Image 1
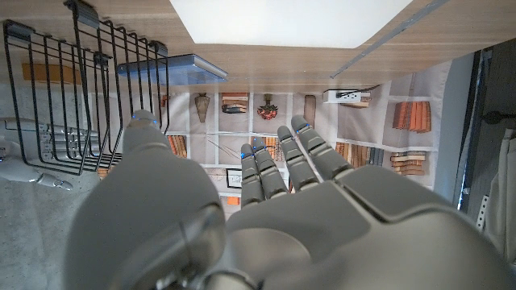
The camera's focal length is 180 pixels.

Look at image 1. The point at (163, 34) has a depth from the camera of 0.309 m.
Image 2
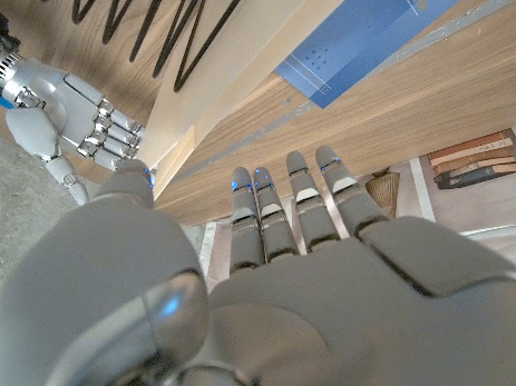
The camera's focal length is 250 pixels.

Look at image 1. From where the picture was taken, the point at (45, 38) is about 0.321 m away.
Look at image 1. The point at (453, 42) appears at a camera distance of 0.325 m.
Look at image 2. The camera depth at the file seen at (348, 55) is 0.375 m.
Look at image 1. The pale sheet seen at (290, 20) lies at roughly 0.259 m from the camera.
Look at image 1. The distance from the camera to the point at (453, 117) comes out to 1.415 m.
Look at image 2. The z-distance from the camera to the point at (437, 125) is 0.501 m.
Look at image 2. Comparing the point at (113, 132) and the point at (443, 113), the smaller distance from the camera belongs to the point at (113, 132).
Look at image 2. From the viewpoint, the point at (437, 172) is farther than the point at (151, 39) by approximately 0.152 m.
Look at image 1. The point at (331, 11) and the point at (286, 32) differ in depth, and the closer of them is the point at (331, 11).
